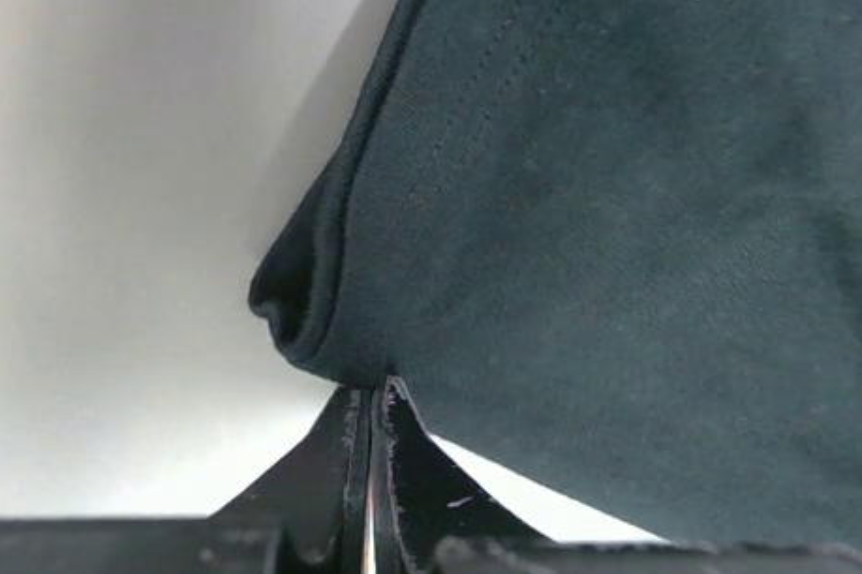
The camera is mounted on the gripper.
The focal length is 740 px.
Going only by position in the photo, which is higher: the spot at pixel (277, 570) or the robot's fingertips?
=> the robot's fingertips
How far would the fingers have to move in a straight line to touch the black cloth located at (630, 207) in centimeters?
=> 6.2 centimetres
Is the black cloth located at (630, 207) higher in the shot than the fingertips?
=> yes
